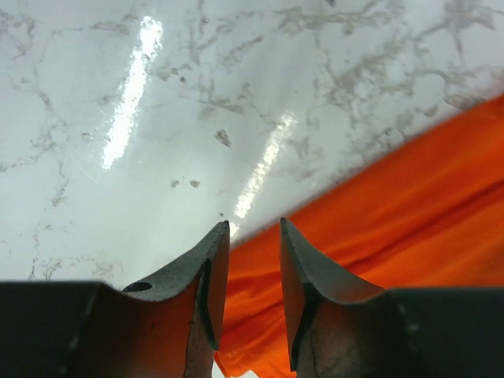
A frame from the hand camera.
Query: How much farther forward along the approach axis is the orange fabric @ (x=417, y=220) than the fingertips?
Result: 3.7cm
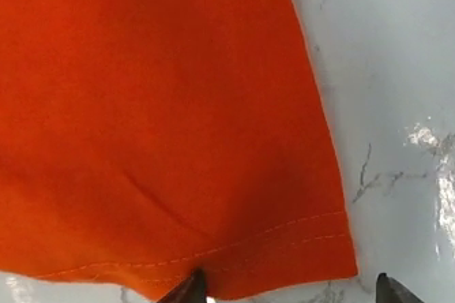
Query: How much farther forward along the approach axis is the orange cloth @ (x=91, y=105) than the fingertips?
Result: 3.6cm
